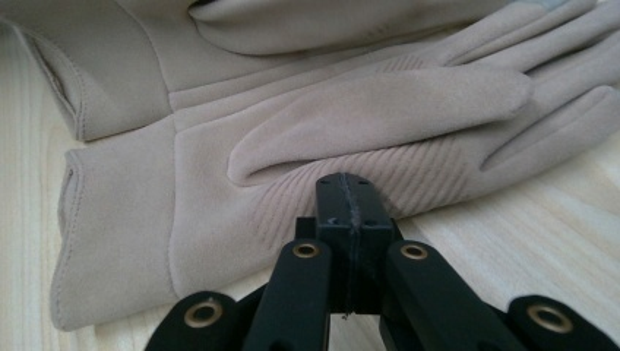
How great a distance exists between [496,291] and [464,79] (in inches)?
2.65

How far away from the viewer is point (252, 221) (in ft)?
0.319

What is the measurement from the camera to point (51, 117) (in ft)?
0.585

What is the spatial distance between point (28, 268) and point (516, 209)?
0.639ft

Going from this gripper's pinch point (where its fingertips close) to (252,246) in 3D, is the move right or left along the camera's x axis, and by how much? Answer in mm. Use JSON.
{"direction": "left", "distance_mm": 26}

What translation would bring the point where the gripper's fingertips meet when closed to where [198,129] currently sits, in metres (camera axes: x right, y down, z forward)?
(-0.058, -0.027, 0.028)

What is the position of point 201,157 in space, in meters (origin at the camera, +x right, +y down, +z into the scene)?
(-0.043, -0.007, 0.127)

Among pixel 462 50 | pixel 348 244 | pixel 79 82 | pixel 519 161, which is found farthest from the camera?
pixel 79 82

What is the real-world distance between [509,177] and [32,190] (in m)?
0.205

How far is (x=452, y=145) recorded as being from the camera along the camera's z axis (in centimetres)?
9.5

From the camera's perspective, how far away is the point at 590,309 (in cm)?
9.3

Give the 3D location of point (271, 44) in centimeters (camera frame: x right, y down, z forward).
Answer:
(-1.8, -6.1, 14.9)

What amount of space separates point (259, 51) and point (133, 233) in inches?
3.86

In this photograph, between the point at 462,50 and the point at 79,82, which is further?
the point at 79,82

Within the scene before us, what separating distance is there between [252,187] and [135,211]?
4.3 centimetres

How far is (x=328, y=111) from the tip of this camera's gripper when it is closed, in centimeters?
3.0

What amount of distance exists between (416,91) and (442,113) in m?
0.013

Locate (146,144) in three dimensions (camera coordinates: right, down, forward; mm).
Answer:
(-72, -14, 141)

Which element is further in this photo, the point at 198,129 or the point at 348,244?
the point at 198,129

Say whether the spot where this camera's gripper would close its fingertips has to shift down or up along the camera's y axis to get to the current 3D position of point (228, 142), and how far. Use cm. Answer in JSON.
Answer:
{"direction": "up", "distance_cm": 2.0}

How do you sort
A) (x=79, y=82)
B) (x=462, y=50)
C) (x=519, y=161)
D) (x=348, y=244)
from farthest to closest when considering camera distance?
(x=79, y=82)
(x=462, y=50)
(x=519, y=161)
(x=348, y=244)

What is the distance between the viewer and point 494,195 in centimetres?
9.7

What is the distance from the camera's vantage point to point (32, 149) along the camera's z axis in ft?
0.555

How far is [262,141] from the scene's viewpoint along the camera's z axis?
0.118m

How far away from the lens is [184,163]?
12.7 cm

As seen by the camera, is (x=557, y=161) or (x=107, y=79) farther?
(x=107, y=79)

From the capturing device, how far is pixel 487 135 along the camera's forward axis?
0.097 metres
